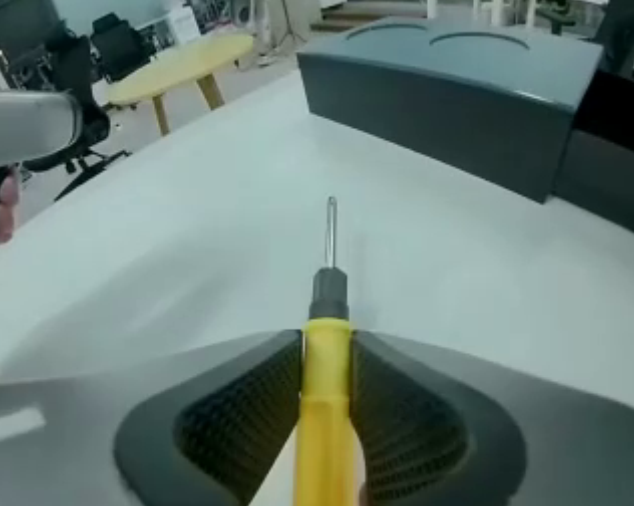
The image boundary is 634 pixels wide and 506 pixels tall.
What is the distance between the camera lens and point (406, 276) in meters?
0.168

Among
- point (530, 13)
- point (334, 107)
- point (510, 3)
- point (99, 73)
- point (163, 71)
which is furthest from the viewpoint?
point (99, 73)

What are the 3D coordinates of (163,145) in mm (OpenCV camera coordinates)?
(-188, -123, 329)

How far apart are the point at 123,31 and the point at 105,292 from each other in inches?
169.14

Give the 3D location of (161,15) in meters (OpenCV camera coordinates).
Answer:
(-2.256, -3.195, 3.145)

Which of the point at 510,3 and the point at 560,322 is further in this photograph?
the point at 510,3

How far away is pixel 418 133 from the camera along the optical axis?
21.3 cm

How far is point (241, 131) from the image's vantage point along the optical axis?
31.2cm

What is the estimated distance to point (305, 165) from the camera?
0.820 feet

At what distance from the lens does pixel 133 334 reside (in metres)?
0.182

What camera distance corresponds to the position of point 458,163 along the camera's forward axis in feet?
0.667

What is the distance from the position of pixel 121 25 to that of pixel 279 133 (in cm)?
424.1

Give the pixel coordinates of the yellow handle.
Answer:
[322,460]

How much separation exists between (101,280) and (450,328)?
0.246m

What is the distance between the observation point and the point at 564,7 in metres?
1.801

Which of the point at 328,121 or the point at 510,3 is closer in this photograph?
the point at 328,121

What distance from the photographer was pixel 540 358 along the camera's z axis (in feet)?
0.402

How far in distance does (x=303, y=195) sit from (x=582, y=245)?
192 mm
